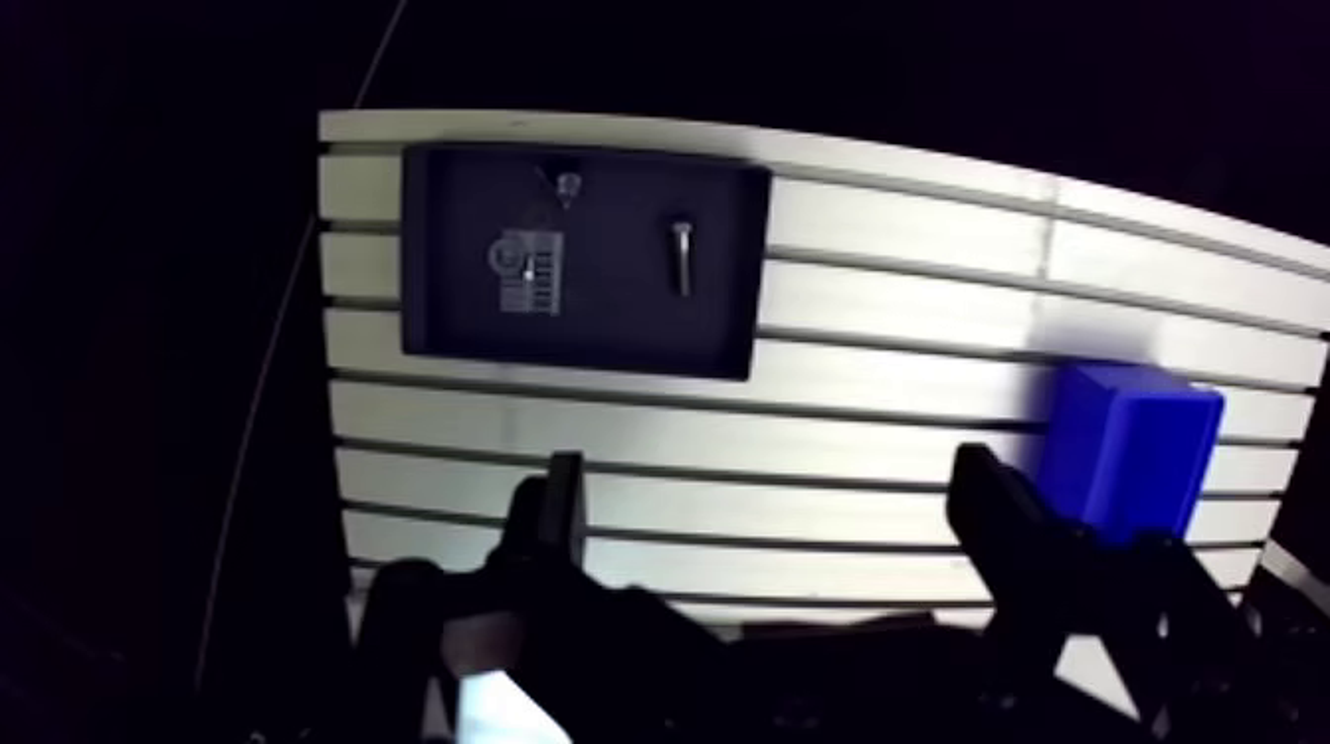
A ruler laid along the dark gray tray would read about 20.9 cm.
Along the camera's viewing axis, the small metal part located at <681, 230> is 42.5 cm out.
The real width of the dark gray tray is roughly 13.1 cm.
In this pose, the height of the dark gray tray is 3.1 cm.
